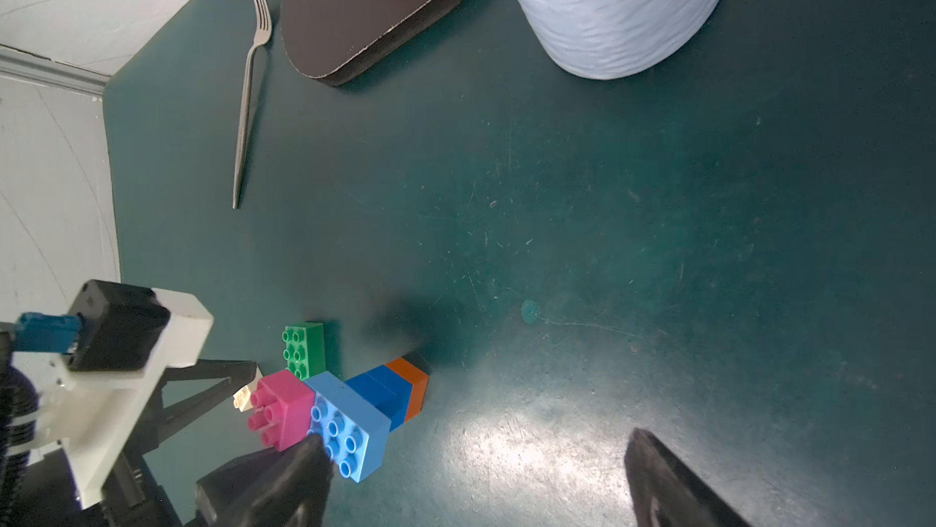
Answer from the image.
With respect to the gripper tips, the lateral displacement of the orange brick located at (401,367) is 5cm left.
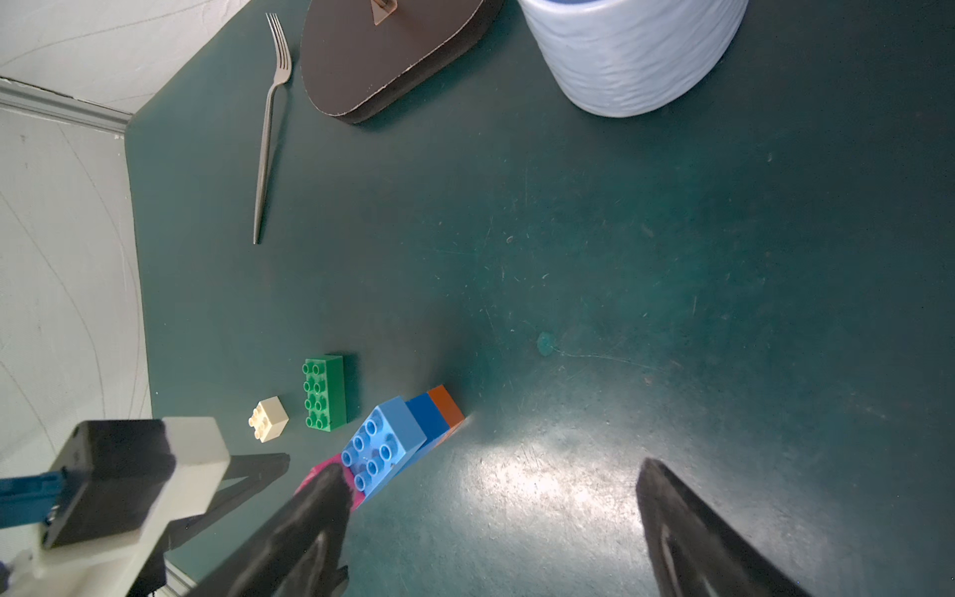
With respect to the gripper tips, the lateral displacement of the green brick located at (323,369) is 16cm left.
